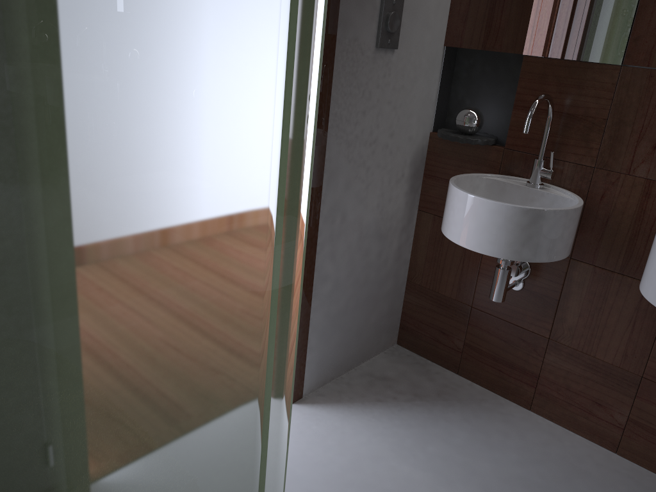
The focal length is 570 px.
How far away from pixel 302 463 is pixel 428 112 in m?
1.34

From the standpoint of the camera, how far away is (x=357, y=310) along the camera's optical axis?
2219mm

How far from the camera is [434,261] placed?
7.64 ft

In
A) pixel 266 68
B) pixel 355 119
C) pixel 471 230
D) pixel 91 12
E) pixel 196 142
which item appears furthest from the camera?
pixel 355 119

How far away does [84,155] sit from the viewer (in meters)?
0.44

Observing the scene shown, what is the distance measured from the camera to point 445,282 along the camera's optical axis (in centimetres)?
231

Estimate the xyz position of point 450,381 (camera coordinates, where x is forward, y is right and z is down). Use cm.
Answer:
(232, 50, 55)

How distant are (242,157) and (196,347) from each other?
0.20m

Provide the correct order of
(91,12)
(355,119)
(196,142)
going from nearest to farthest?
(91,12)
(196,142)
(355,119)

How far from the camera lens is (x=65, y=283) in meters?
0.46

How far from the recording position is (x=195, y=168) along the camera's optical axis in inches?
20.6

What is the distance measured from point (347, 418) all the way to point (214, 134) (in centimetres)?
168

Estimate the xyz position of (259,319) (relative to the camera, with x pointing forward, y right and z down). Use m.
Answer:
(0.65, -0.08, 0.08)

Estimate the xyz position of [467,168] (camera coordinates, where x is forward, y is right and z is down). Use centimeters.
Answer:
(214, 53, -29)

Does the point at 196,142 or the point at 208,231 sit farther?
the point at 208,231

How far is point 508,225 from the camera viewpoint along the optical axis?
5.43 feet

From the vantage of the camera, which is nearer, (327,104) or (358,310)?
(327,104)

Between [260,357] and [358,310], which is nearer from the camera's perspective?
[260,357]

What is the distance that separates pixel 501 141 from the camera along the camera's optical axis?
2.15 metres

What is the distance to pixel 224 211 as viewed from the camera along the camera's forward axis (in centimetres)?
56

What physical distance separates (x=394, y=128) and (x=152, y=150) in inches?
64.4

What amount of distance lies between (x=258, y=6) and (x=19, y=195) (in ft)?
0.87

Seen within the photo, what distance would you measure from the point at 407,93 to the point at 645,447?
1.46m
